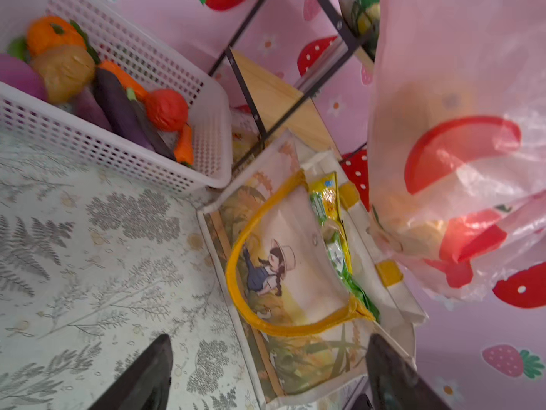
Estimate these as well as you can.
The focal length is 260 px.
To grab the pink bag located at column 508, row 129, should the gripper move toward the right or left side of the image? Answer: Right.
To move the pink bag located at column 508, row 129 farther from the middle of the picture, which way would it have to go, left or right? Answer: Right.
In image coordinates where y increases downward, which object has the smaller y value: the yellow handle located at column 354, row 311 or the green packet located at column 324, row 189? Answer: The green packet.
